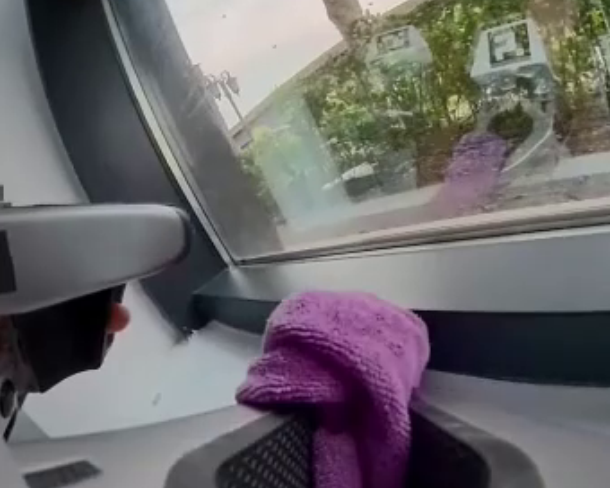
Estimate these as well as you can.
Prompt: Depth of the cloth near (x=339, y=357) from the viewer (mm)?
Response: 70 millimeters.

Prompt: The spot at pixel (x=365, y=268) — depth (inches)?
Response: 8.1 inches.

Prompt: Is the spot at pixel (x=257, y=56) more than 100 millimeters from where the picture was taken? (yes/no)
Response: Yes.

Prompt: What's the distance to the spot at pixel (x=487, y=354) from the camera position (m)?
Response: 0.112 meters.

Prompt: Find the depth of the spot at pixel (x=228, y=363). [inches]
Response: 11.3 inches.

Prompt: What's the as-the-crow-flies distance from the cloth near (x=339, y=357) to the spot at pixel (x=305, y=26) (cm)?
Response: 23.5 centimeters.

